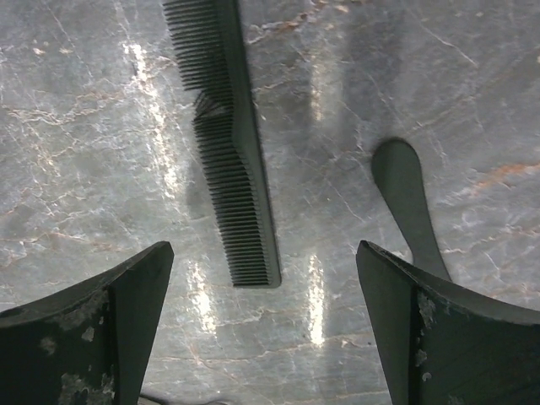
**Question:** How much distance separates the camera from pixel <339, 363>? Answer in cm. No need to be exact. Number only.
**Answer:** 24

**Question:** How much distance separates the camera from pixel <200, 304>? Answer in cm. No need to be exact. Number only.
**Answer:** 20

**Question:** How much distance separates the camera from pixel <206, 170>? Answer in cm. No need to be exact. Number only.
**Answer:** 16

**Question:** How much distance separates the camera from pixel <48, 272>? Answer in cm. No need to be exact. Number only.
**Answer:** 19

**Question:** How much distance separates the camera from pixel <124, 207>? Answer in cm. No need to be exact. Number only.
**Answer:** 17

